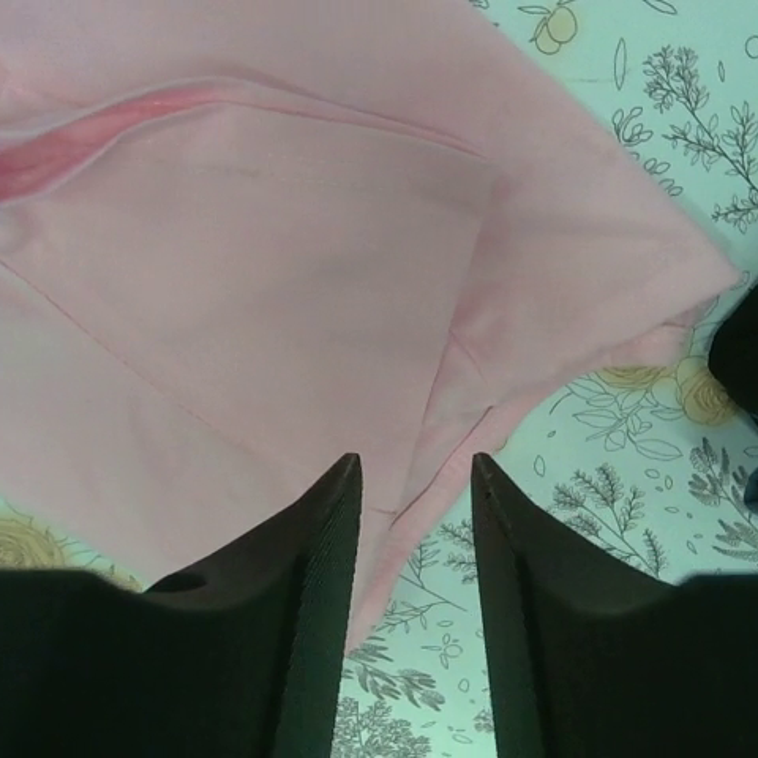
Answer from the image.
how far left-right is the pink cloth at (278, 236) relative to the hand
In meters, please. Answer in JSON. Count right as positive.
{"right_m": -0.046}
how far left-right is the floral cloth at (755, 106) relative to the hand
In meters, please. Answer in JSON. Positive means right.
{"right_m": 0.107}
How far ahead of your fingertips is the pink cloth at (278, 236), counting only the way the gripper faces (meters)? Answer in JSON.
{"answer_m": 0.088}
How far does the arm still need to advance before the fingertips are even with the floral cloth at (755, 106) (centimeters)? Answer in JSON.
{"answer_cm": 11.3}
